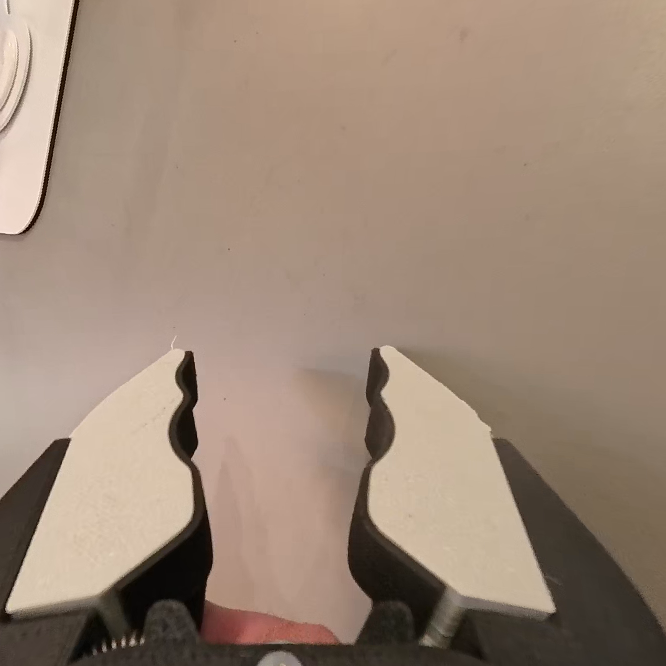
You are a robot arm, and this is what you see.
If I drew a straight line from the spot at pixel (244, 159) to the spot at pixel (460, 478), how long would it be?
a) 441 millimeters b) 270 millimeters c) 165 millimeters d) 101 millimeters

c

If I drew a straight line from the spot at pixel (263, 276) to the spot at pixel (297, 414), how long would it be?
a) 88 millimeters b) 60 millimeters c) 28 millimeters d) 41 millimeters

b

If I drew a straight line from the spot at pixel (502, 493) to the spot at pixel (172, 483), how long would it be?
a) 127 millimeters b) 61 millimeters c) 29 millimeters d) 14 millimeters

b

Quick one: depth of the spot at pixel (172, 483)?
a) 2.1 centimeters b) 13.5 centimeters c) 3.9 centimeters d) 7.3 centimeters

d

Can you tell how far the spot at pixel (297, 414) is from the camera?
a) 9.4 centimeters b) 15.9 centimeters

b

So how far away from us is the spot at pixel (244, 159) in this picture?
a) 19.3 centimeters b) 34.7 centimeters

a

